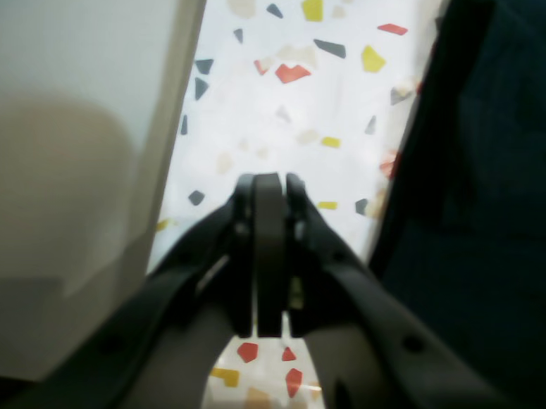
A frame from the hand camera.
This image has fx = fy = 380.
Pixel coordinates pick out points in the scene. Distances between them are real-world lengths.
| straight-line distance the spot at pixel 516,2 to the spot at pixel 237,58 | 14 centimeters |
| the spot at pixel 79,72–the spot at pixel 351,133 distance | 13 centimeters |
| estimated 3D distance, the spot at pixel 282,88 to the spot at pixel 178,219 | 8 centimeters |
| the spot at pixel 178,219 depth estimate | 17 centimeters |
| the spot at pixel 237,58 camera distance | 18 centimeters |
